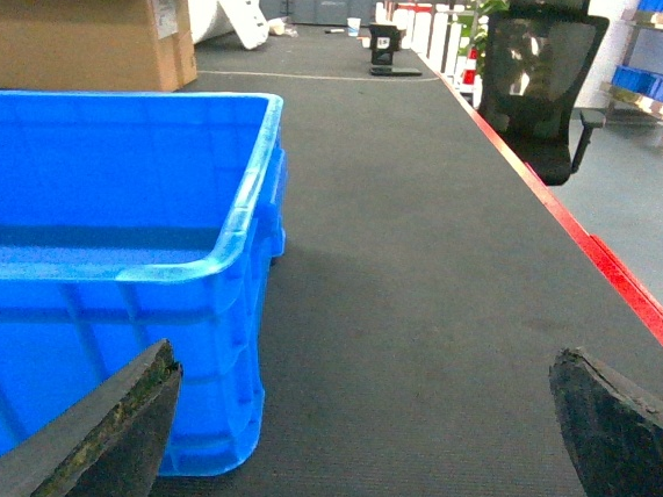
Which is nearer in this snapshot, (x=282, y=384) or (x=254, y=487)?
(x=254, y=487)

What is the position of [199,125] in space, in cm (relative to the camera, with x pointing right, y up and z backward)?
(-13.9, 12.9, -48.7)

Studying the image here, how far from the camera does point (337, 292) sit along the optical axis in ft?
1.576

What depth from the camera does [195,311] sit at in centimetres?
22.7

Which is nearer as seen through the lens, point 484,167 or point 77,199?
point 77,199

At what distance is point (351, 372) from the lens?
1.266 feet

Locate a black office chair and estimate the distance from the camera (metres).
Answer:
[539,69], 2.037 metres

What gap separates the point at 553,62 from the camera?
2.004 metres

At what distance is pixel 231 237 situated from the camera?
23.4 cm

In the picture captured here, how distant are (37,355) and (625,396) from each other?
0.262 meters

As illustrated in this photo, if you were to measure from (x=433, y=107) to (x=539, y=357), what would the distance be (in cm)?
86.9

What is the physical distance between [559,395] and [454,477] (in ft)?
0.815

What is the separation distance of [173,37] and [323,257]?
0.911 m

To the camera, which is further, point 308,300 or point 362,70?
point 362,70

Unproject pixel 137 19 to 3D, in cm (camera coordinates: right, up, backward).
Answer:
(-43.5, 51.5, -103.3)

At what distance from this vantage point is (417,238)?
1.931 feet

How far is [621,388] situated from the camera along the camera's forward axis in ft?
0.273

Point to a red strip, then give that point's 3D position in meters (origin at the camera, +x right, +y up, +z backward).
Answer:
(631, 287), at (0.337, -0.044, -0.522)

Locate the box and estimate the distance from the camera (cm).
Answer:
(86, 347), 23.5 cm

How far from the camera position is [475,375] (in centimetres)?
38.8
